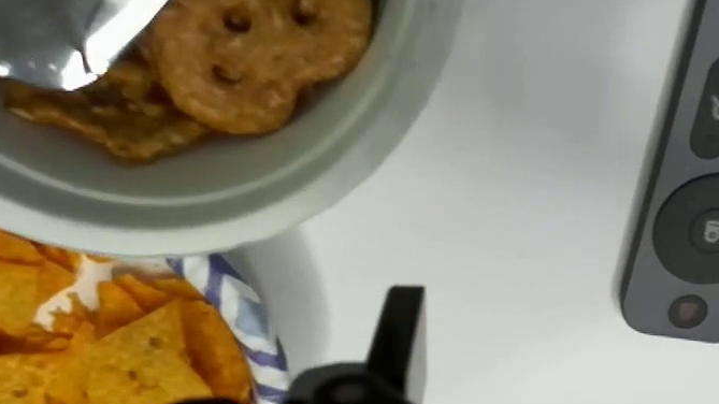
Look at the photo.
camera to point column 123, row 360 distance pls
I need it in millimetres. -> around 256 millimetres
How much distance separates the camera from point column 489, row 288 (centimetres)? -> around 26.3 centimetres
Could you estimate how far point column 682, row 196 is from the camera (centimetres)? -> around 23.8 centimetres
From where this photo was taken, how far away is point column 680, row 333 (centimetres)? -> around 25.8 centimetres
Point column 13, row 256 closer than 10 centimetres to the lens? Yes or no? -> no
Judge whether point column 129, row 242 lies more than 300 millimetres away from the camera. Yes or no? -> no
